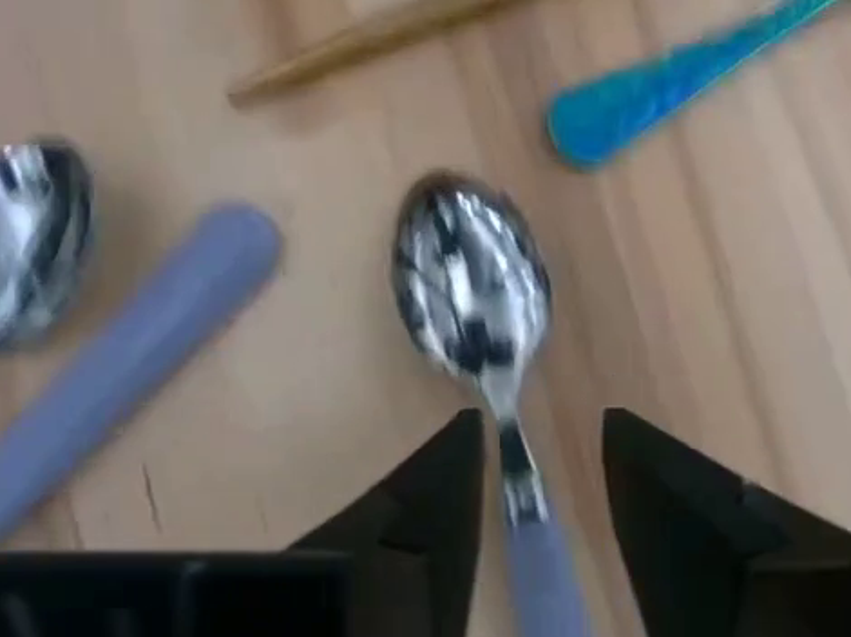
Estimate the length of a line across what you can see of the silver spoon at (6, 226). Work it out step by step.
True span ≈ 4.1 cm
Opposite edges: (6, 147), (6, 348)
Span in the image = 348 − 147 = 201 px
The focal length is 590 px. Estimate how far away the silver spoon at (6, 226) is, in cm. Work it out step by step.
Distance = focal length × true span ÷ span in the image = 590 × 4.1 ÷ 201 = 12.0 cm
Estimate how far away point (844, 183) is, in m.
0.16
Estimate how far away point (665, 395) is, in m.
0.15
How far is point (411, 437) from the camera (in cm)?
13.9
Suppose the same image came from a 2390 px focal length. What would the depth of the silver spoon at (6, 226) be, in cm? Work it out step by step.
Distance = focal length × true span ÷ span in the image = 2390 × 4.1 ÷ 201 = 48.8 cm
